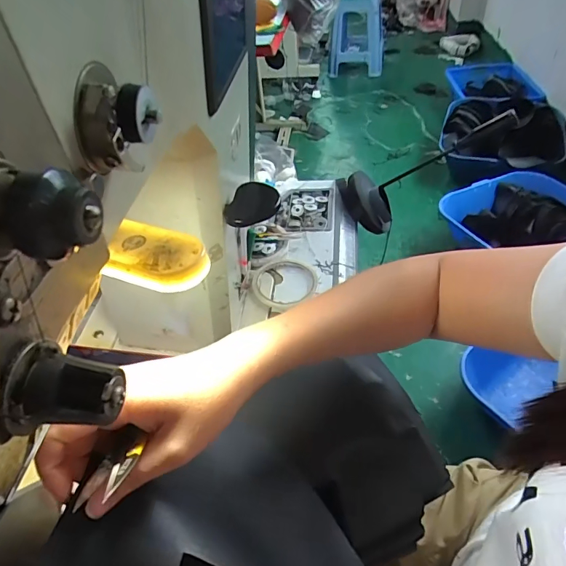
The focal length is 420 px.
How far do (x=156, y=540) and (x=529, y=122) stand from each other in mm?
1941

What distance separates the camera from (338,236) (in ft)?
2.151

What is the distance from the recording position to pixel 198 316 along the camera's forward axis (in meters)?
0.457

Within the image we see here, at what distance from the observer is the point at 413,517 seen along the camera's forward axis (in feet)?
1.172

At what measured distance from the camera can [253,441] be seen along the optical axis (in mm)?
373

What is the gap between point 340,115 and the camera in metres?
2.704

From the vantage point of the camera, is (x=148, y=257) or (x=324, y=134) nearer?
(x=148, y=257)

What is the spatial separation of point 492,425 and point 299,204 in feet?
3.181

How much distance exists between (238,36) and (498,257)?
299 millimetres

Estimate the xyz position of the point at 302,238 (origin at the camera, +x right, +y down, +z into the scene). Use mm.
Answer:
(30, -67, 649)

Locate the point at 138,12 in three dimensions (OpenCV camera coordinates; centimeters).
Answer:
(-5.8, -10.9, 17.0)

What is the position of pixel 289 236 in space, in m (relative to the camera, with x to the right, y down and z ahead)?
(0.009, -0.071, 0.649)

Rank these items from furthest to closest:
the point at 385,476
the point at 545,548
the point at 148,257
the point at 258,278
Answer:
the point at 258,278, the point at 385,476, the point at 545,548, the point at 148,257

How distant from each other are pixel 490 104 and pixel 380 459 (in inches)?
84.21

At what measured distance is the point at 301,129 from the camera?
8.339 feet

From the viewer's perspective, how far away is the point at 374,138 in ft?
7.677

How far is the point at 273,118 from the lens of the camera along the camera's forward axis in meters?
2.680

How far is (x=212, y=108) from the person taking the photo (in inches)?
11.16

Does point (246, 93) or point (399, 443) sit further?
point (246, 93)

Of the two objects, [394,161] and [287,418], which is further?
[394,161]

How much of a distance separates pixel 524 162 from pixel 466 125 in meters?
0.403

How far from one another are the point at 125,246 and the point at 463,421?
1.297 meters

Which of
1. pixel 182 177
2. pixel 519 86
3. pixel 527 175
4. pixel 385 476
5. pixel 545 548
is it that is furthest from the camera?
pixel 519 86
